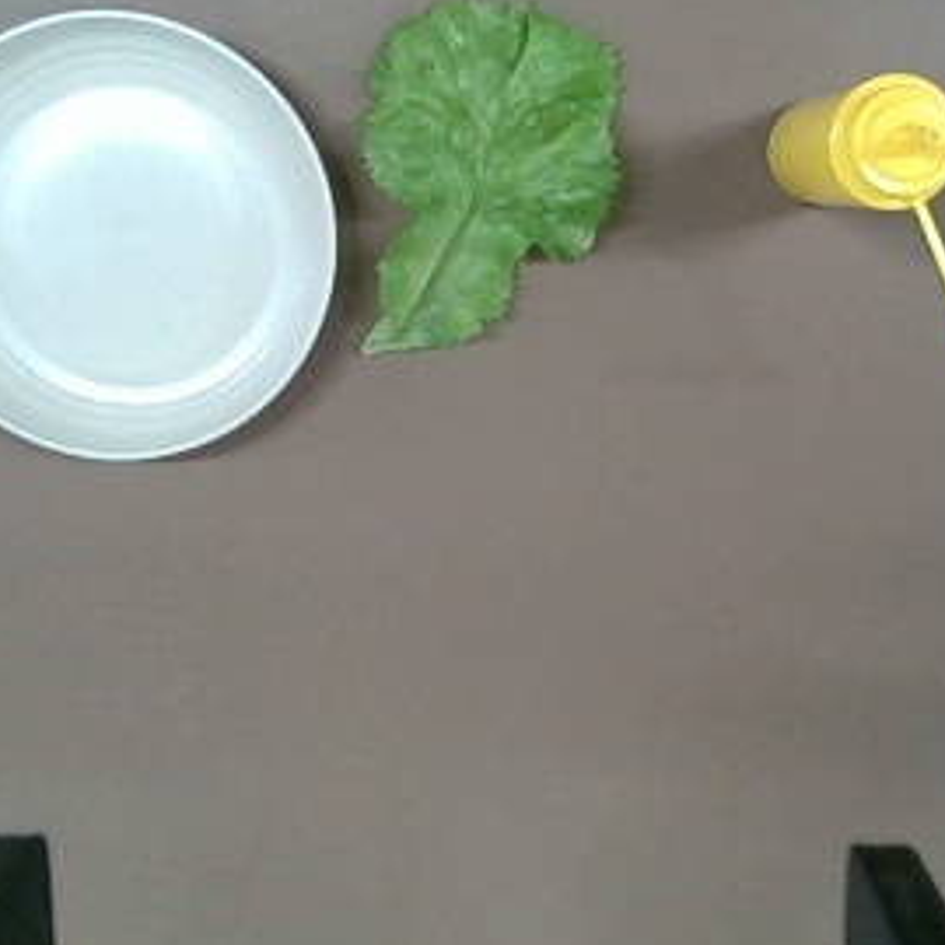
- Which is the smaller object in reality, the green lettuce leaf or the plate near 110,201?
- the green lettuce leaf
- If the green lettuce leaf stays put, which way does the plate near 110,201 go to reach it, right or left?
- right
